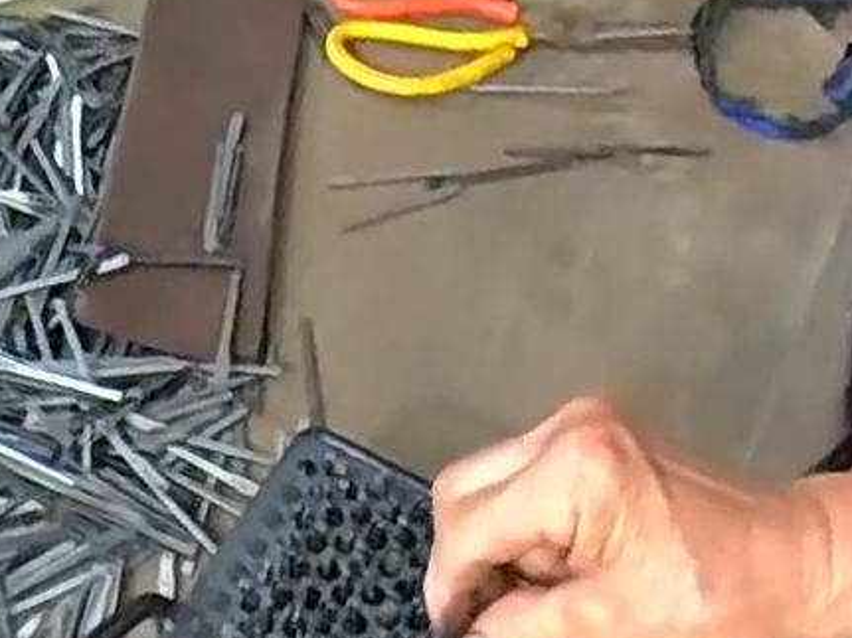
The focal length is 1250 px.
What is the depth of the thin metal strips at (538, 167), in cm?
63.7
